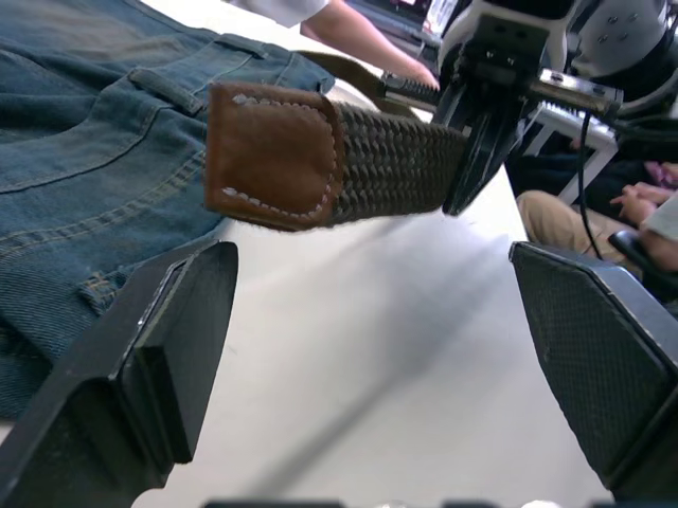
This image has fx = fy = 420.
What's the depth of the spot at (386, 166) in this frame, in cm?
Answer:
12.5 centimeters
Please verify whether the lens is less than 3 centimeters from the spot at (167, 312).
Answer:
no
What's the depth of the spot at (357, 282) in this frame, in cm?
Answer:
25.2 centimeters
Which of the spot at (344, 265) or the spot at (146, 85) is the shorter distance from the camera?
Answer:
the spot at (344, 265)
depth of the spot at (203, 294)
I need it in cm.
Answer:
7.5 centimeters
